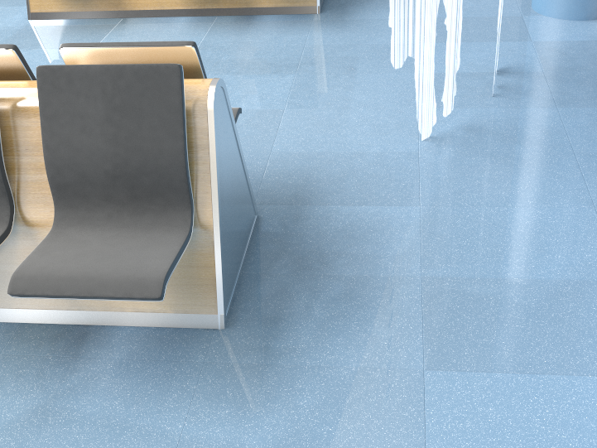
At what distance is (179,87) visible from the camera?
2372 mm

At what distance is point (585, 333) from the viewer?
2.48 metres

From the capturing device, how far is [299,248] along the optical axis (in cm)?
300

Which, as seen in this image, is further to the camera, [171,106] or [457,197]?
[457,197]

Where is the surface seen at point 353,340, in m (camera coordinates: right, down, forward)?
(0.19, 0.40, 2.54)

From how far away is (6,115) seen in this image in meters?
2.55

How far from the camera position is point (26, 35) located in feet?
17.9

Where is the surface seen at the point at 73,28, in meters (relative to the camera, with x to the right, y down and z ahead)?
(-1.68, -1.46, 5.51)

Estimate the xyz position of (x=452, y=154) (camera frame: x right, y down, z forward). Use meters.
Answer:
(0.75, -0.34, 3.56)

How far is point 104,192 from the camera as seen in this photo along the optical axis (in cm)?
252

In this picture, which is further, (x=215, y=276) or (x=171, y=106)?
(x=215, y=276)

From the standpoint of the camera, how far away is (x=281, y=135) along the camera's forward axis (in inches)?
152

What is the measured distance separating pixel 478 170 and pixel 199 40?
251 centimetres

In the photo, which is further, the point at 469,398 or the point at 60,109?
the point at 60,109

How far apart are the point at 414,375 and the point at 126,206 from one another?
1.12m

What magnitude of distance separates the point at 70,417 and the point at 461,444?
121 centimetres

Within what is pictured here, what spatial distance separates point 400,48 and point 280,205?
2.93 feet

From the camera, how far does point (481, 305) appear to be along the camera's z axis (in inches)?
104

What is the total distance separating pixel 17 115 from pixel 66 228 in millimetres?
424

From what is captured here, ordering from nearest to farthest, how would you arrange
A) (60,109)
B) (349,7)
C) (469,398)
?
(469,398)
(60,109)
(349,7)

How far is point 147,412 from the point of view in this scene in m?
2.33

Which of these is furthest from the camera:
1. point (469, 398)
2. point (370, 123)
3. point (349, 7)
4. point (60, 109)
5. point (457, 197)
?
point (349, 7)

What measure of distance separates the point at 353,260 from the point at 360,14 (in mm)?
2968
